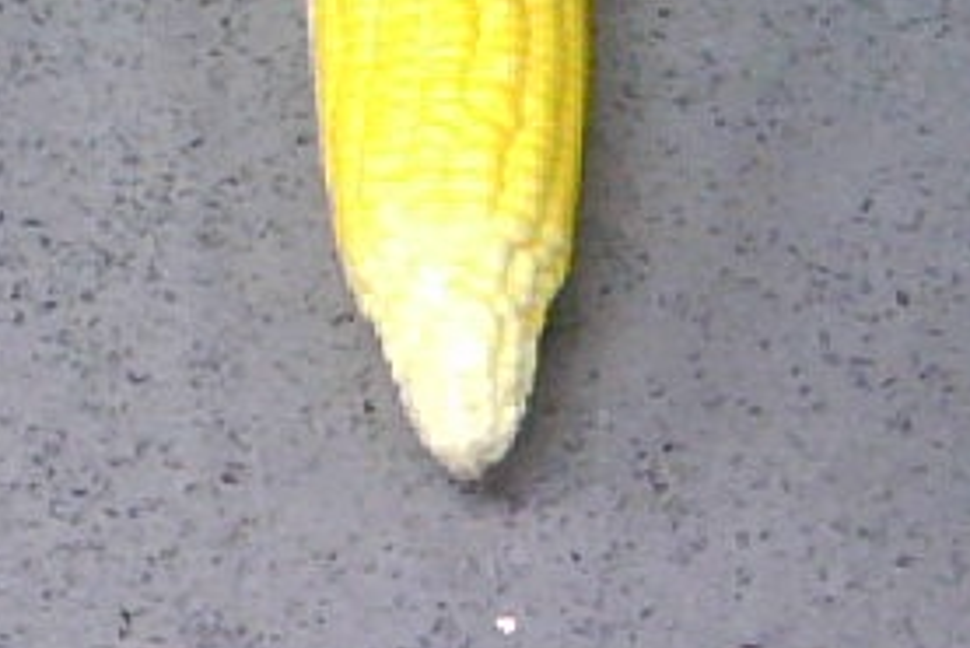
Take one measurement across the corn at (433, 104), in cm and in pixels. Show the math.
Actual size ≈ 4.5 cm
Endpoints: (317, 109), (590, 98)
Size in the image = √((590 - 317)² + (109 - 98)²) = 273 px
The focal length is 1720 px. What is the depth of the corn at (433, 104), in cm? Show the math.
Depth = focal length · actual size / size in the image = 1720 · 4.5 / 273 = 28.4 cm
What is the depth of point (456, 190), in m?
0.267
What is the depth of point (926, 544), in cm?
28.0
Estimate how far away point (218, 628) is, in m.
0.272
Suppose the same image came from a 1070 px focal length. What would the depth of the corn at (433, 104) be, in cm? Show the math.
Depth = focal length · actual size / size in the image = 1070 · 4.5 / 273 = 17.6 cm
